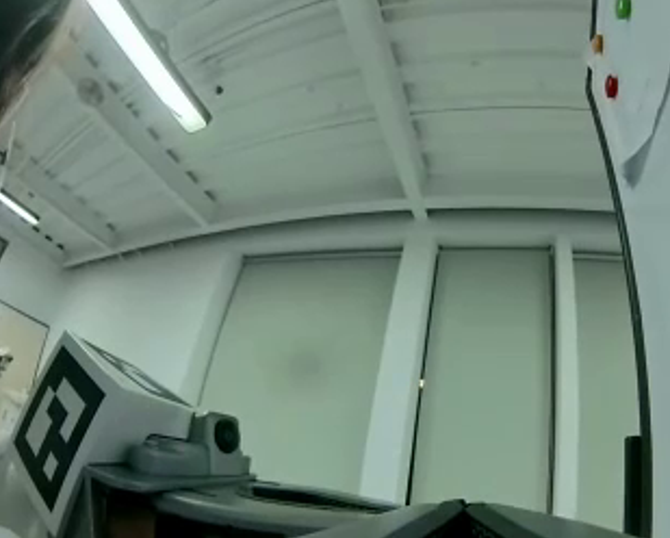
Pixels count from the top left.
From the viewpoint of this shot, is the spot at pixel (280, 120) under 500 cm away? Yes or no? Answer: yes
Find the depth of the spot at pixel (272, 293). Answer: Depth: 266.6 cm.
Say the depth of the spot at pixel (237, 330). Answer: About 265.1 cm from the camera.
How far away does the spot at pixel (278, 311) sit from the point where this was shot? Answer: About 254.1 cm from the camera.
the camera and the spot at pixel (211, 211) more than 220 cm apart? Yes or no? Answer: yes
